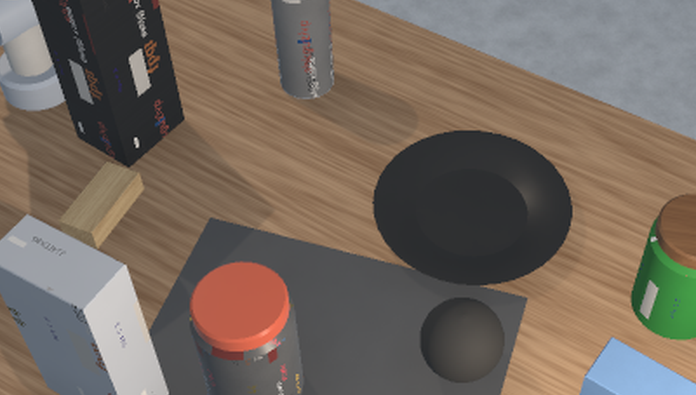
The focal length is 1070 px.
The spot at (484, 357) is at a depth of 809 mm.
The spot at (383, 176) is at a depth of 971 mm.
The block at (101, 204) is at a depth of 952 mm.
